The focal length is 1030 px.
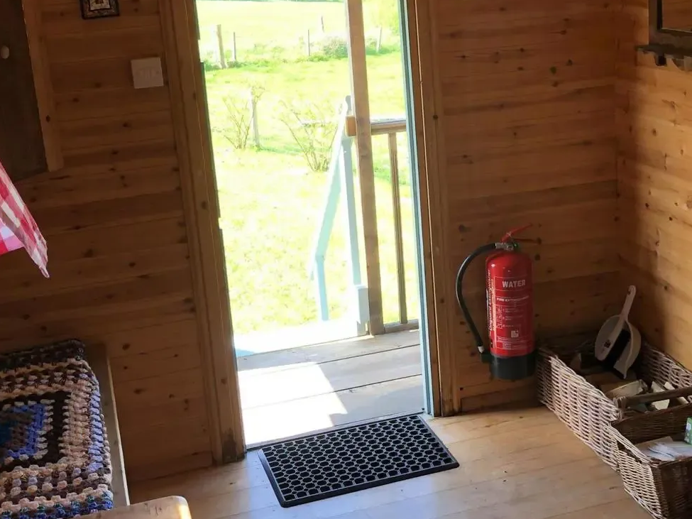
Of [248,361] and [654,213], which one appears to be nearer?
[654,213]

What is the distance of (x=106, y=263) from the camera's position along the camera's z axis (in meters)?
3.90

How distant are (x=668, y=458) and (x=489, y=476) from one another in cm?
71

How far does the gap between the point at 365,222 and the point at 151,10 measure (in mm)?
1901

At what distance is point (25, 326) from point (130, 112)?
34.4 inches

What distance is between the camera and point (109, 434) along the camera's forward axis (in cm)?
339

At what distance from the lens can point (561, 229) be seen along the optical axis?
14.1 feet

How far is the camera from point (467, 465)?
4050 millimetres

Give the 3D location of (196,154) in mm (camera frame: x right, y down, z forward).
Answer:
(-549, -390, 3851)

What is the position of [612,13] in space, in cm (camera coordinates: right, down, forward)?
(108, -100, 409)

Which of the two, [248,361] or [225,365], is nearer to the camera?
[225,365]

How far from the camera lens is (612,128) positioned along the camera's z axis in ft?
13.9

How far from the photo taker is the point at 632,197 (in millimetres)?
4234

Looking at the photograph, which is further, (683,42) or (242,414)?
(242,414)

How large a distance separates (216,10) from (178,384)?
8.16 feet

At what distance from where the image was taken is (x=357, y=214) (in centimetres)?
544

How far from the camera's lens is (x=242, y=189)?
6.95 meters

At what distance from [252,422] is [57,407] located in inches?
55.2

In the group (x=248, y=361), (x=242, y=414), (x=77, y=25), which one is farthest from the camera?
(x=248, y=361)

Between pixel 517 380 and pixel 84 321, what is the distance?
1774 mm

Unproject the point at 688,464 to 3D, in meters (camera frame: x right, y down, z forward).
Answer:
(1.14, 0.68, 3.44)

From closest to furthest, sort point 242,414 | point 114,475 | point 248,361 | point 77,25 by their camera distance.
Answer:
point 114,475 → point 77,25 → point 242,414 → point 248,361

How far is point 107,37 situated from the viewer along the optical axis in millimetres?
3674
